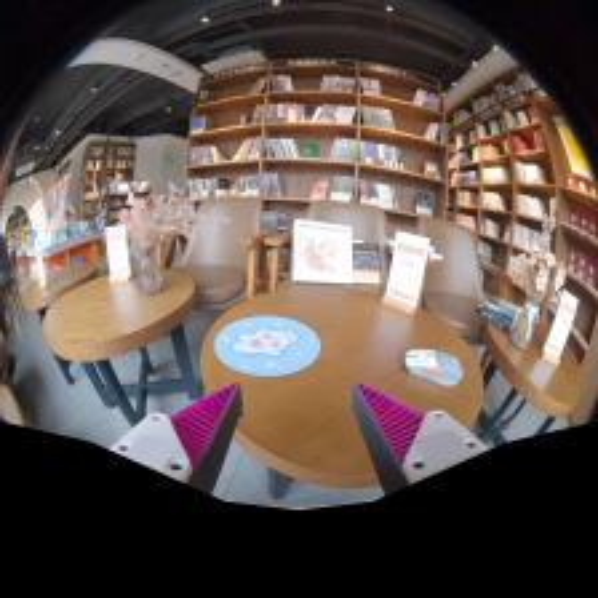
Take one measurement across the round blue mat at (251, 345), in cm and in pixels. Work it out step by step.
Real size ≈ 20.2 cm
Opposite edges: (214, 345), (319, 345)
Size in the image = 319 - 214 = 105 px
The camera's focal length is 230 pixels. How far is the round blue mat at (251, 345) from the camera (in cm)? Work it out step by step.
Depth = focal length * real size / size in the image = 230 * 20.2 / 105 = 44.2 cm
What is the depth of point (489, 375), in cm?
65.4
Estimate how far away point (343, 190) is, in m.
1.889
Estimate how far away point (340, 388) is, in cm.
34.5
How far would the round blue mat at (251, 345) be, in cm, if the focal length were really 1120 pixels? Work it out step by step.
Depth = focal length * real size / size in the image = 1120 * 20.2 / 105 = 215.5 cm
